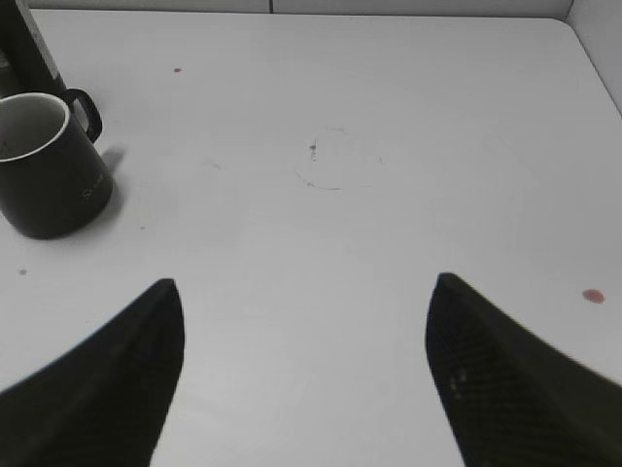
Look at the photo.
**camera distance: the spot at pixel x=432, y=352 less than the mug at x=47, y=165? Reply YES or NO.**
YES.

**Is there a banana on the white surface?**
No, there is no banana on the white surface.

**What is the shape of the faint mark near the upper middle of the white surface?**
A broken ring

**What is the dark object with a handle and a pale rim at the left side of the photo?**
It is a mug.

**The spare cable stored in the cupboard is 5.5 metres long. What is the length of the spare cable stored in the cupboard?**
5.5 metres

